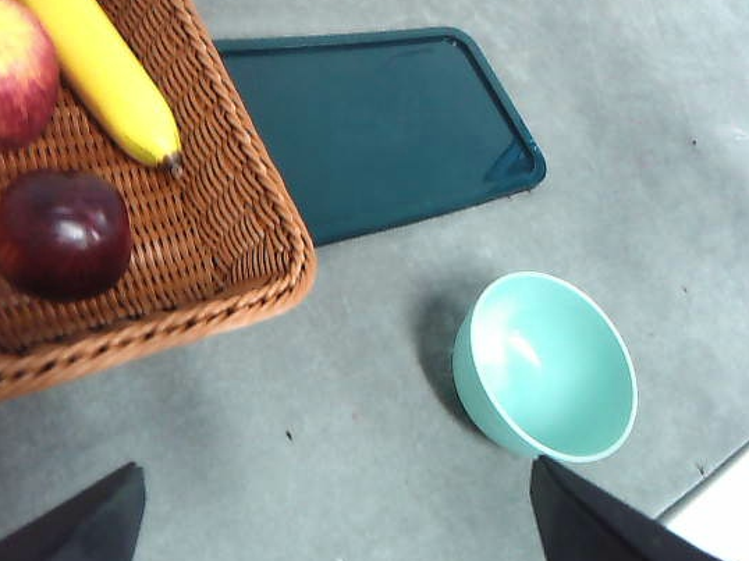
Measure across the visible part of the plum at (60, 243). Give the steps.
True span ≈ 6.1 cm
Edges: (52, 302), (71, 171)
Span in the image = √((71 - 52)² + (302 - 171)²) = 132 px
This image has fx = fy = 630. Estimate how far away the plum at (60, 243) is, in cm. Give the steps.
Depth = focal length · true span / span in the image = 630 · 6.1 / 132 = 29.1 cm
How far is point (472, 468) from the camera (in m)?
0.396
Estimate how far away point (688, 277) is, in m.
0.560
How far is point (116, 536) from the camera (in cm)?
10.9
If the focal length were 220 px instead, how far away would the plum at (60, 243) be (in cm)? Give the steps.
Depth = focal length · true span / span in the image = 220 · 6.1 / 132 = 10.2 cm
